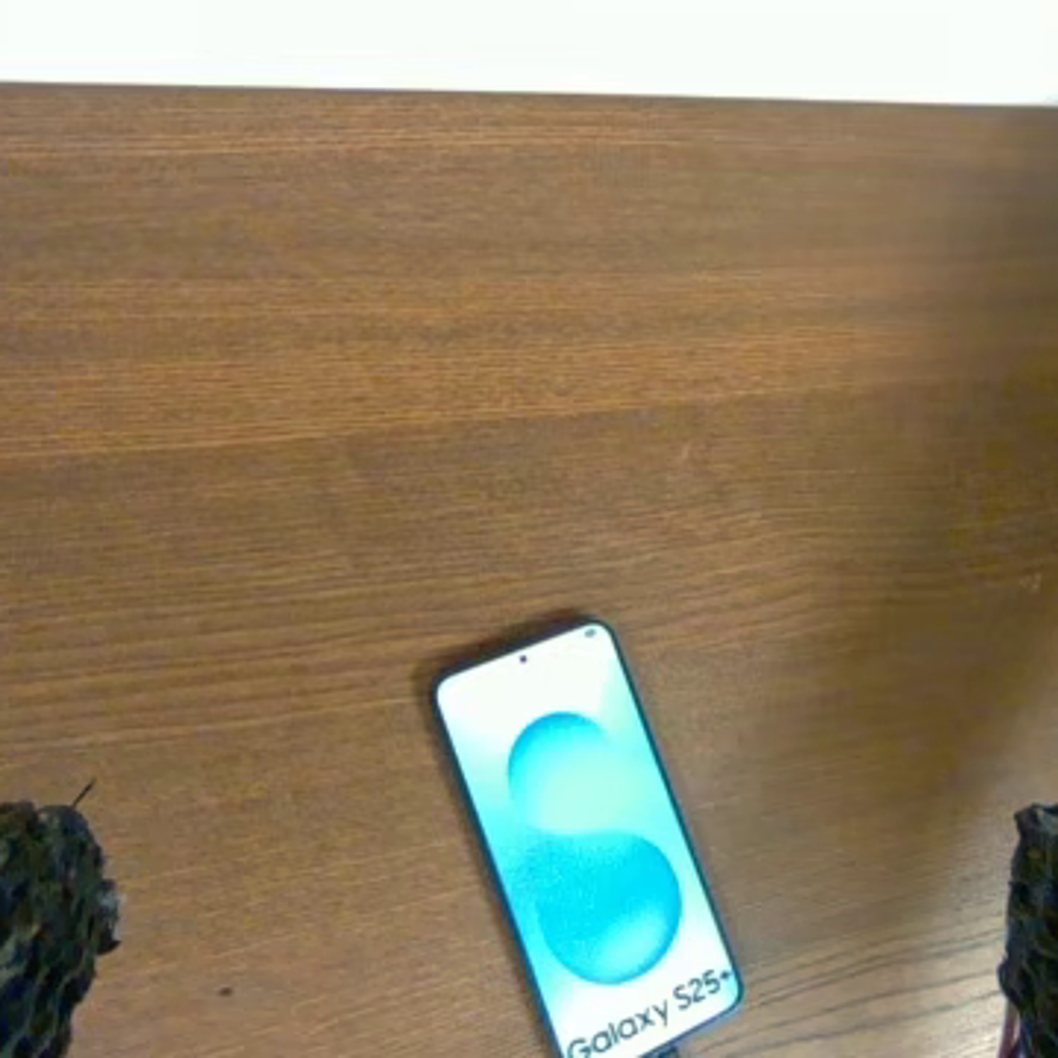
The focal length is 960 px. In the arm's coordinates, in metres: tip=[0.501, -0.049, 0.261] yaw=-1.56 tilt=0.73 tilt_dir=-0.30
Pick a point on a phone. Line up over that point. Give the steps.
Phone: pixel (615, 924)
Spot straight below the gripper: (371, 787)
Error right in the picture ≈ 0.091 m
Error up in the picture ≈ -0.048 m
Picture right, in the arm's axes = (cos(yaw), sin(yaw)) = (cos(-1.56), sin(-1.56)) = (0.011, -1.000)
Picture up, in the arm's axes = (-sin(yaw), cos(yaw)) = (1.000, 0.011)
Move = error right * picture right + error up * picture up = 0.091 * (0.011, -1.000) + (-0.048) * (1.000, 0.011) = (-0.047, -0.092) m
Goal = tip + move = (0.501, -0.049) + (-0.047, -0.092) = (0.454, -0.141) m
Length of the move = sqrt((-0.047)^2 + (-0.092)^2) = 0.103 m
Lined up before the move (within 0.02 m)? 0.103 >= 0.02, so no
